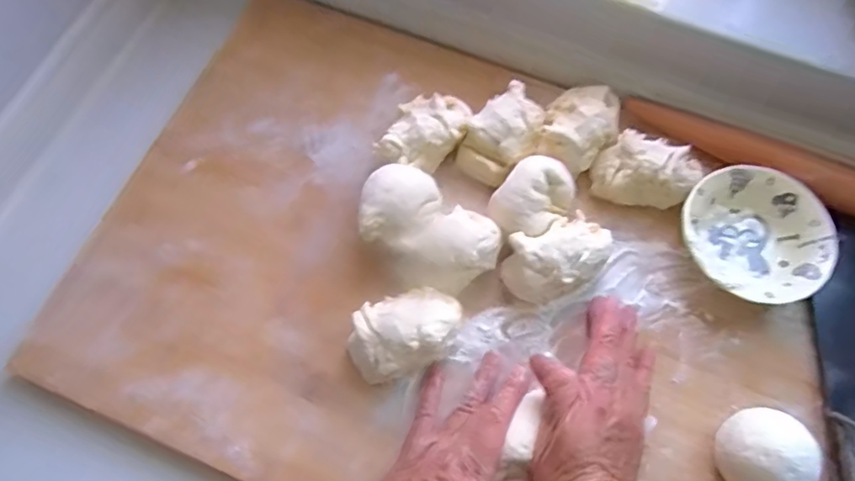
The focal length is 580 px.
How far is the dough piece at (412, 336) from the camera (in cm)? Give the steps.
Opposite edges: (347, 349), (462, 318)
True size: about 8.5 cm
Size in pixels = sqrt((462 - 347)^2 + (349 - 318)^2) = 119 px
Depth = focal length * true size / size in pixels = 580 * 8.5 / 119 = 41.4 cm
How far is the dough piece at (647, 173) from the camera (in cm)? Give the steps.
Opposite edges: (596, 157), (693, 186)
True size: about 8.2 cm
Size in pixels = sqrt((693 - 596)^2 + (186 - 157)^2) = 101 px
Depth = focal length * true size / size in pixels = 580 * 8.2 / 101 = 47.1 cm
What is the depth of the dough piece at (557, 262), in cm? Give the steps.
Opposite edges: (500, 277), (613, 238)
True size: about 9.1 cm
Size in pixels = sqrt((613 - 500)^2 + (277 - 238)^2) = 120 px
Depth = focal length * true size / size in pixels = 580 * 9.1 / 120 = 44.0 cm
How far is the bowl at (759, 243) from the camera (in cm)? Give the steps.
Opposite edges: (682, 234), (837, 234)
True size: about 12.2 cm
Size in pixels = 837 - 682 = 155 px
Depth = focal length * true size / size in pixels = 580 * 12.2 / 155 = 45.7 cm
